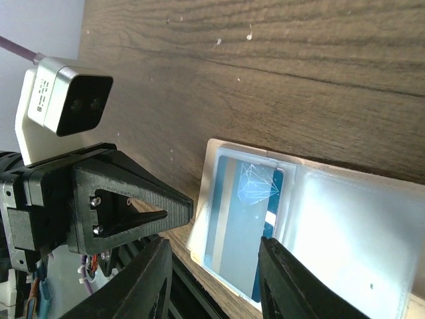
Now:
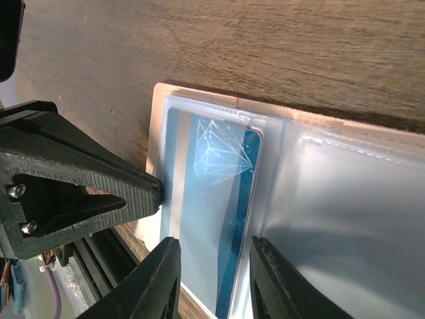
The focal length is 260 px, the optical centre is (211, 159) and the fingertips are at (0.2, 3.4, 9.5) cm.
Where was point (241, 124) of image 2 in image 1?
[271, 166]
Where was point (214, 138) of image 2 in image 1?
[253, 175]
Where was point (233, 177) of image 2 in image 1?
[266, 199]
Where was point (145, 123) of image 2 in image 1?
[199, 160]
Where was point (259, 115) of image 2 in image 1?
[282, 161]
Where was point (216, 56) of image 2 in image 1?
[259, 122]
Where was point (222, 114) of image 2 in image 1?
[259, 160]
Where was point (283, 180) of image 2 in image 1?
[296, 202]
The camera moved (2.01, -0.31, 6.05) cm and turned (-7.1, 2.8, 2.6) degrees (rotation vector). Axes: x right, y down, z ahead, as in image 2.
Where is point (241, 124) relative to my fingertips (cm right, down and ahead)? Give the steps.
In image 1: (271, 166)
Lens distortion: too large to triangulate
Depth by eye ≈ 9.3 cm
Right of the camera = (x - centre x) * depth / focal length = (241 - 211) * 9.3 / 260 = 1.1 cm
Down from the camera = (y - centre y) * depth / focal length = (124 - 159) * 9.3 / 260 = -1.3 cm
Offset = (right, down, depth) - fingertips = (1.1, -1.3, 9.3) - (0.2, 3.4, 9.5) = (0.9, -4.7, -0.2) cm
If I closed now, would that point be between the fingertips? no
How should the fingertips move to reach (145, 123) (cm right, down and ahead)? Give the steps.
In image 1: (199, 160)
Lens distortion: small
Without the rotation = (199, 160) rotated by (7.1, -2.8, -2.6) degrees = (185, 128)
Disparity in x = 185 - 145 = 40 px
Pixels from centre = 185 - 211 = -26 px
Depth = (focal length * move right - pixels from centre * move ahead) / disparity = (260 * 2.01 - (-26) * 6.05) / 40 = (522.6 - (-157.3)) / 40 = 679.9 / 40 = 17.0 cm
Right of the camera = (x - centre x) * depth / focal length = (145 - 211) * 17.0 / 260 = -4.3 cm
Down from the camera = (y - centre y) * depth / focal length = (123 - 159) * 17.0 / 260 = -2.4 cm
Offset = (right, down, depth) - fingertips = (-4.3, -2.4, 17.0) - (0.2, 3.4, 9.5) = (-4.5, -5.8, 7.5) cm
If I closed now, would that point be between the fingertips? no
